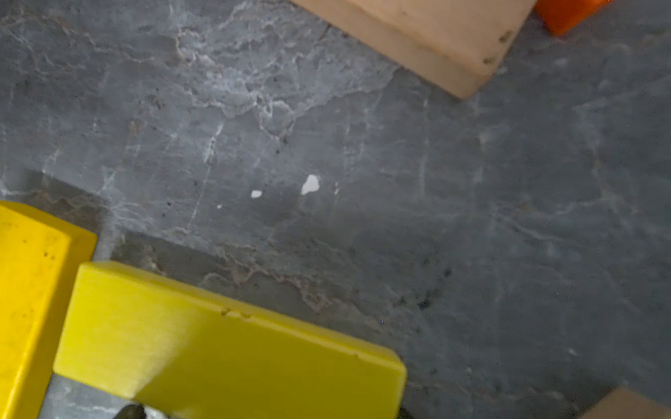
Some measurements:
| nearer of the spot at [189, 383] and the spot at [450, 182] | the spot at [189, 383] |
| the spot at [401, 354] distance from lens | 0.100 m |
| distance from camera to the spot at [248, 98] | 0.102 m |
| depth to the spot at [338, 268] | 0.101 m |
